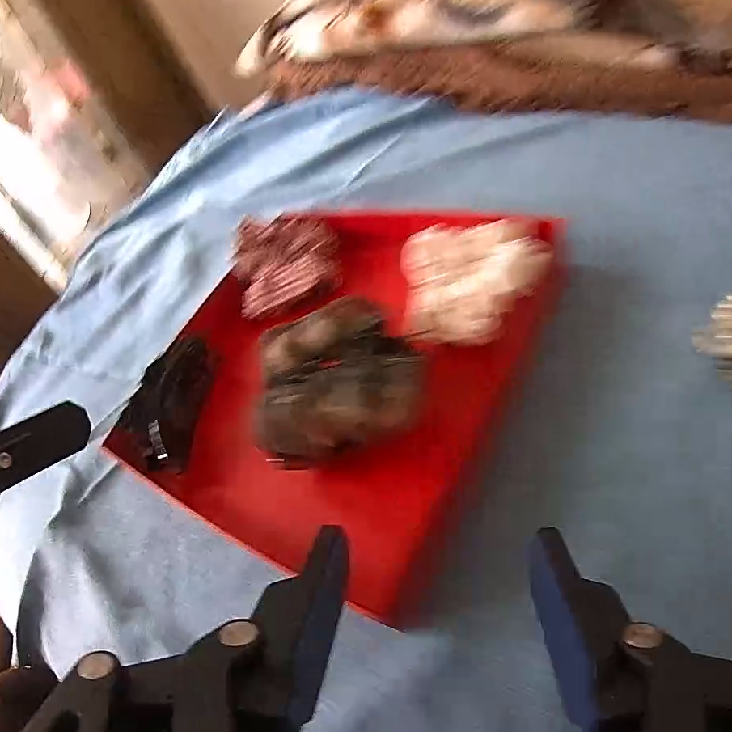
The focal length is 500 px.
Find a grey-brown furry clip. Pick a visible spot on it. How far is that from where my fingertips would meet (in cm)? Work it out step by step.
Where the fingertips would meet: at (440, 543), depth ≈ 12.9 cm
Grey-brown furry clip: at (340, 387), depth ≈ 21.8 cm
Ahead = object depth - fingertip depth = 21.8 - 12.9 = 8.9 cm
Right of the fingertips ≈ -4.4 cm
Down from the fingertips ≈ -4.5 cm
Straight-line distance = √(ahead² + right² + down²) = √(8.9² + (-4.4)² + (-4.5)²) = 10.9 cm
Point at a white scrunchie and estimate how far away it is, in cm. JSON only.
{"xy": [473, 283], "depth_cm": 25.2}
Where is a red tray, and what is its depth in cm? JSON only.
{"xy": [381, 505], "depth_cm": 23.7}
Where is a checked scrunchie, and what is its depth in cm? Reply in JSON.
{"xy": [283, 264], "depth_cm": 33.5}
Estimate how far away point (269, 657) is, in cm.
7.3
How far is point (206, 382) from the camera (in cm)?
31.5
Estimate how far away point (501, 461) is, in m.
0.236
